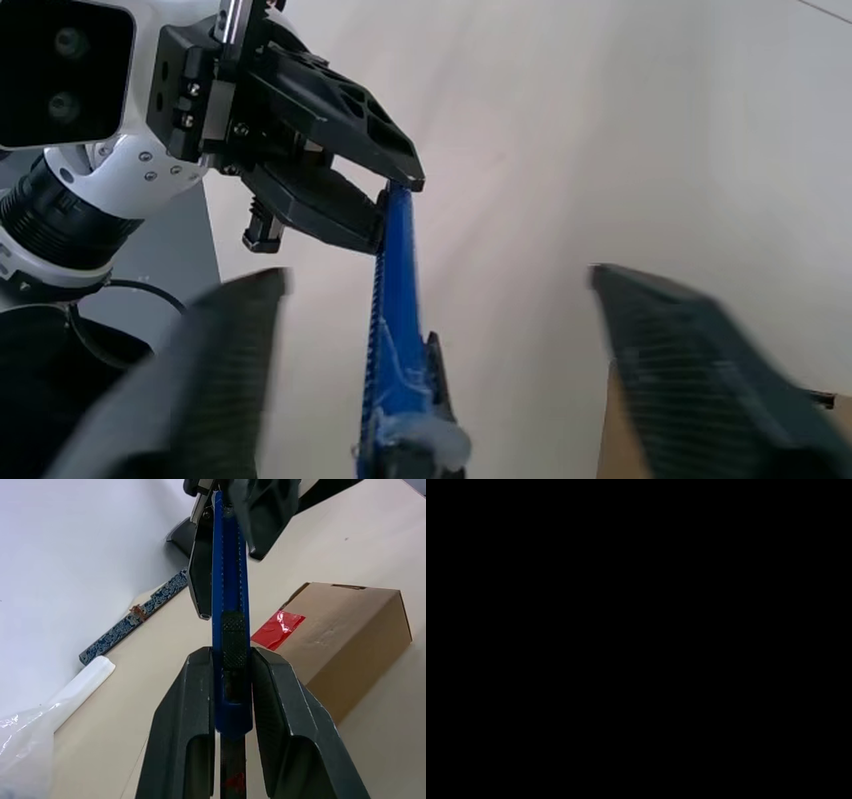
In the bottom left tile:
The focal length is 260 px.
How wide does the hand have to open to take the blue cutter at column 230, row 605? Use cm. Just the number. 1.4
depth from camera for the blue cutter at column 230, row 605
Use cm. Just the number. 10.3
